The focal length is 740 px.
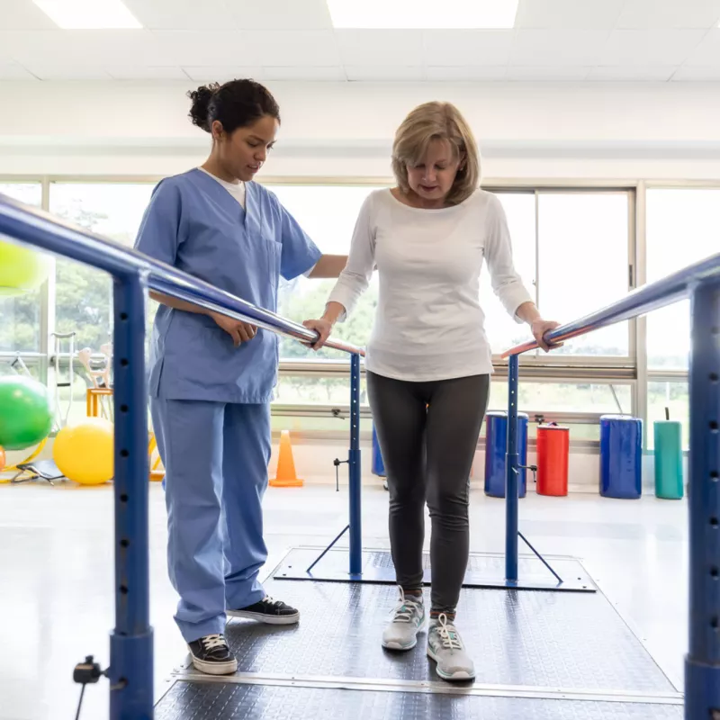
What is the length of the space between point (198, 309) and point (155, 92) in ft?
12.6

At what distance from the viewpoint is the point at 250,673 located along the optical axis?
5.41 feet

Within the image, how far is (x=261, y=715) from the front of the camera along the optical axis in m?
1.46

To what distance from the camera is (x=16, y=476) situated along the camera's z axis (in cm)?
474

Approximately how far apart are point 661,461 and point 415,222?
3432 mm

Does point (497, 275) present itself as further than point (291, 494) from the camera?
No

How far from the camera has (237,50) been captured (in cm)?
444

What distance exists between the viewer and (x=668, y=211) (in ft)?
16.8

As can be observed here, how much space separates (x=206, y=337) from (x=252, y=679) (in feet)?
2.53

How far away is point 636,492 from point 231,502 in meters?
3.26

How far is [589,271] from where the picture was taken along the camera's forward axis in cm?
514

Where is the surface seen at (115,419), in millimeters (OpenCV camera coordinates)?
(-283, 69, 854)

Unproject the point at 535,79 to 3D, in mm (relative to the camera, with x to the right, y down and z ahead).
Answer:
(1134, -1817, 4777)

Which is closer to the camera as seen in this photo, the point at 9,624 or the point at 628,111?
the point at 9,624

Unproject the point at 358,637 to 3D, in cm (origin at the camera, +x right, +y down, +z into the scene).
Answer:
(0, 71, 188)

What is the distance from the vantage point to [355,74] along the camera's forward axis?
4.75 metres

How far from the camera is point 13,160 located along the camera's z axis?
537 cm

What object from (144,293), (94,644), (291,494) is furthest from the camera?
(291,494)

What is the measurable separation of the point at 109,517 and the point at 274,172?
2.68 metres

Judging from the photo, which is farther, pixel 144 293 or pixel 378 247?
pixel 378 247

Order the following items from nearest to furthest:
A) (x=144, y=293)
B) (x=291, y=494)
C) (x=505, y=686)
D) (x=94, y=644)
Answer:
(x=144, y=293)
(x=505, y=686)
(x=94, y=644)
(x=291, y=494)

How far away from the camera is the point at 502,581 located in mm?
2404

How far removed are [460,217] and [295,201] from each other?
3861mm
